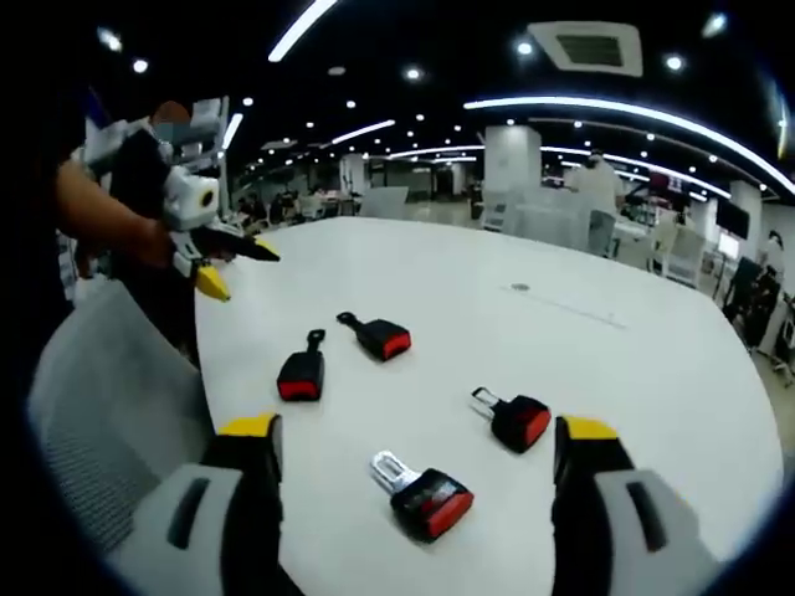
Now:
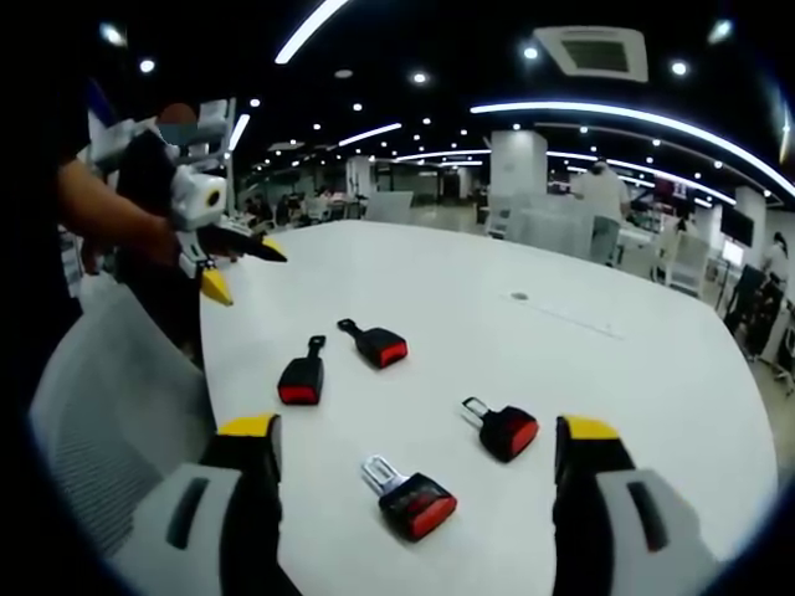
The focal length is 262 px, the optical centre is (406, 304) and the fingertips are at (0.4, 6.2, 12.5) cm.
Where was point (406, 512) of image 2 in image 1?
[420, 511]
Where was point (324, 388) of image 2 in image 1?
[326, 382]
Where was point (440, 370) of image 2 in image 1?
[445, 361]
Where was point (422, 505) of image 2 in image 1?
[438, 503]
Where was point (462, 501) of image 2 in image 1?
[478, 496]
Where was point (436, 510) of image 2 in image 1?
[452, 508]
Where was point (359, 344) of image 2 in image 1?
[360, 337]
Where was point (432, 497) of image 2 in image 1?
[448, 493]
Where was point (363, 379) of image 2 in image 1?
[366, 372]
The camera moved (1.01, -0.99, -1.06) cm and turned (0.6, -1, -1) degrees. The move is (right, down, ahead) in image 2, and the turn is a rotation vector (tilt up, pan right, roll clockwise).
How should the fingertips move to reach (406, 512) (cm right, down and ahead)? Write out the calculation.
Same point in image 1: (420, 511)
Lens distortion: too large to triangulate
Estimated depth ~ 14.7 cm
Right of the camera ~ 0.0 cm
Down from the camera ~ 15.2 cm
Offset = (right, down, depth) - fingertips = (0.0, 15.2, 14.7) - (0.4, 6.2, 12.5) = (-0.4, 9.0, 2.2) cm
Is that point where the fingertips would close? no
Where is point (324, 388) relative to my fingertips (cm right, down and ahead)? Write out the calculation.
Same point in image 1: (326, 382)
Lens distortion: small
Without the rotation = (326, 382) rotated by (-0.6, 1, 1) degrees = (329, 383)
Parallax in x = 329 - 324 = 5 px, too small to triangulate
Estimated depth ~ 31.3 cm
Right of the camera ~ -10.5 cm
Down from the camera ~ 10.8 cm
Offset = (right, down, depth) - fingertips = (-10.5, 10.8, 31.3) - (0.4, 6.2, 12.5) = (-10.9, 4.6, 18.8) cm
Is that point where the fingertips would close? no
